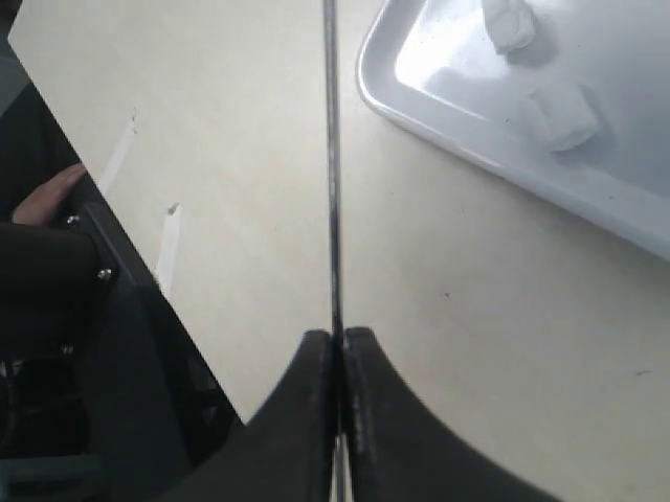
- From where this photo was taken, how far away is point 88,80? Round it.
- 50 cm.
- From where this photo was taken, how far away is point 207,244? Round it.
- 34 cm.
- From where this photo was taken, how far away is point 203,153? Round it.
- 36 cm.
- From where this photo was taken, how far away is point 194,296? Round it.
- 34 cm.
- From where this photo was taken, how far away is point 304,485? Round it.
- 6 cm.
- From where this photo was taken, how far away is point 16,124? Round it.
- 97 cm.
